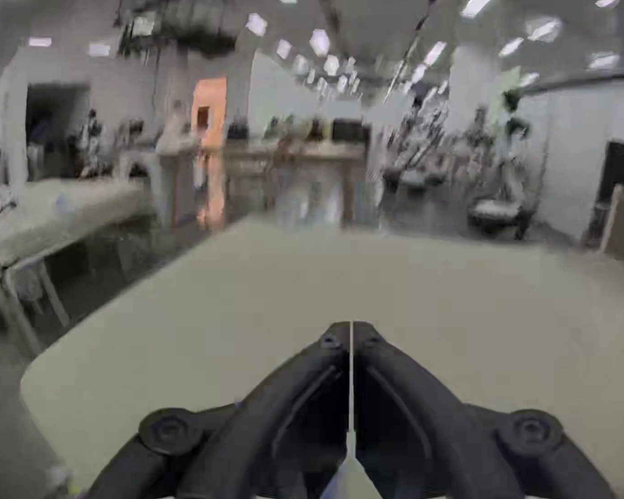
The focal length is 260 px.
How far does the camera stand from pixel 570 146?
5.738ft

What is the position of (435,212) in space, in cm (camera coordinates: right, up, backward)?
(163.2, 47.1, -311.8)

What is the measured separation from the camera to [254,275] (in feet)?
2.649

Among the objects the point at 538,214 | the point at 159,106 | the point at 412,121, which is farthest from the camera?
the point at 159,106

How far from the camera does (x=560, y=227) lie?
2097 millimetres

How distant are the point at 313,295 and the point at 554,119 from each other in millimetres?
3643

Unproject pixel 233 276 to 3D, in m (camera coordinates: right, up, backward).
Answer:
(-0.248, -0.088, -0.796)

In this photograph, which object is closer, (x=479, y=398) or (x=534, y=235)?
(x=479, y=398)

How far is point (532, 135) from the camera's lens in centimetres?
241.7

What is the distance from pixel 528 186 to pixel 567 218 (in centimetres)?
87.7

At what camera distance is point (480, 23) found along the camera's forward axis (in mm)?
3291

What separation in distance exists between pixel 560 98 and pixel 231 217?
4313mm

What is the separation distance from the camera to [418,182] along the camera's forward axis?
341.8 centimetres

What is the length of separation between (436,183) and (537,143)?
2.109 m

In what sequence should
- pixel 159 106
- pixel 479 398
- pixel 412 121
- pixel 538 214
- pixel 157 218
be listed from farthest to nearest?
1. pixel 159 106
2. pixel 412 121
3. pixel 538 214
4. pixel 157 218
5. pixel 479 398

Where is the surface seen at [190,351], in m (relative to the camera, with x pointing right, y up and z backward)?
(-0.263, -0.222, -0.496)

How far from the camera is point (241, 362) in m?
0.483

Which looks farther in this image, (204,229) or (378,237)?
(204,229)

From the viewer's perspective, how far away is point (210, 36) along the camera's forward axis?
4.428 metres

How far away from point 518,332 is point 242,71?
7557 millimetres

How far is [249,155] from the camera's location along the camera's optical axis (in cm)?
179.2

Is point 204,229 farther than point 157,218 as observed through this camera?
Yes

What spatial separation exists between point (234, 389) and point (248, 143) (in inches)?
92.33
